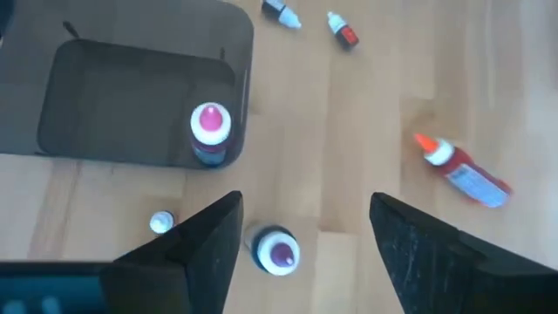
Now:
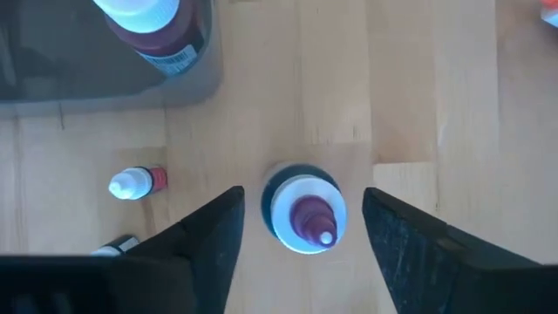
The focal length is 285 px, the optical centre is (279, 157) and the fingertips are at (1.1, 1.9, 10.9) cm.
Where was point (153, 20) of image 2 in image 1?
[215, 139]
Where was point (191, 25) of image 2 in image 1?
[231, 142]
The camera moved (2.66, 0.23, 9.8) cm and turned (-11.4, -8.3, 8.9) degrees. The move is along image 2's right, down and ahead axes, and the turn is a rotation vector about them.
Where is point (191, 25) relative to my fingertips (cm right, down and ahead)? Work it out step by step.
In image 1: (231, 142)
Lens distortion: small
Corrected for the turn = (231, 142) rotated by (11.4, 8.3, -8.9) degrees = (266, 89)
Shift in x = 266 − 191 = 75 px
Pixels from centre = 266 − 279 = -13 px
Depth = (focal length × move right − pixels from centre × move ahead) / shift = (285 × 2.66 − (-13) × 9.8) / 75 = (758.1 − (-127.4)) / 75 = 885.5 / 75 = 11.8 cm
Right of the camera = (x − centre x) × depth / focal length = (191 − 279) × 11.8 / 285 = -3.6 cm
Down from the camera = (y − centre y) × depth / focal length = (25 − 157) × 11.8 / 285 = -5.5 cm
Offset = (right, down, depth) − fingertips = (-3.6, -5.5, 11.8) − (1.1, 1.9, 10.9) = (-4.7, -7.4, 0.9) cm
Between the fingers? no
